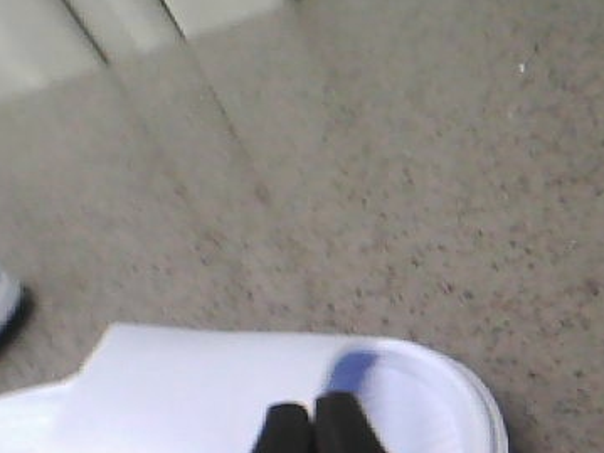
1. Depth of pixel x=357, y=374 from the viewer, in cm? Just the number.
25.5
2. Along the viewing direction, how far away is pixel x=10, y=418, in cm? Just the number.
31.8
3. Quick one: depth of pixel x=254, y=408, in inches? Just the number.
9.1
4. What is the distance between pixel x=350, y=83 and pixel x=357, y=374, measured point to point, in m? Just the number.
0.250
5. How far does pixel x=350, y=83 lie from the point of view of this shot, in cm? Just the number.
47.0
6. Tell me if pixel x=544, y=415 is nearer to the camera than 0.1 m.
no
